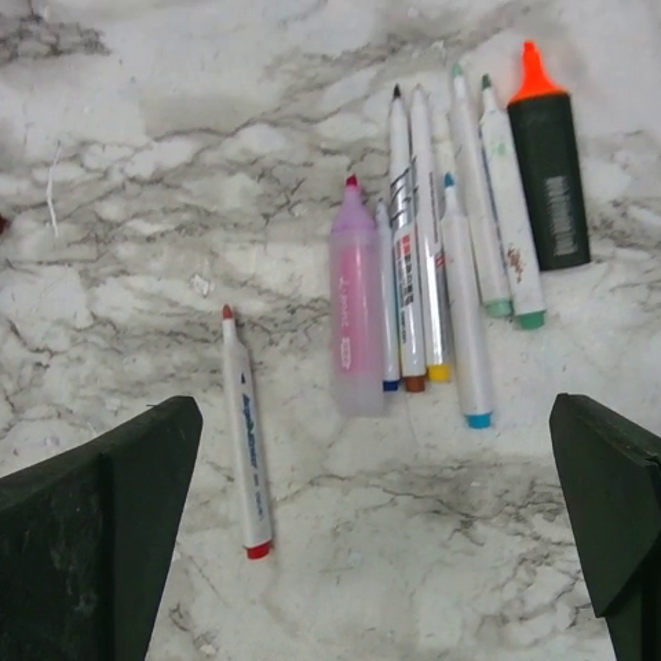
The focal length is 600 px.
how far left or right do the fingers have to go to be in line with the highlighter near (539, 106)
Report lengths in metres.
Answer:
Something like 0.065 metres to the right.
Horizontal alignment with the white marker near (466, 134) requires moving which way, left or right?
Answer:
Right!
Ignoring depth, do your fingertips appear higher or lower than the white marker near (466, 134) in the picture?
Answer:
The fingertips are lower in the picture.
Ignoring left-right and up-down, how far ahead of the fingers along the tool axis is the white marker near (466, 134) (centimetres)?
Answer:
14.8 centimetres in the pointing direction.
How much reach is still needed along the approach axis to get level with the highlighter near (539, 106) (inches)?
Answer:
Something like 6.0 inches.
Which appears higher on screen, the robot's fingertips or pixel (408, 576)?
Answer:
The robot's fingertips are higher in the image.
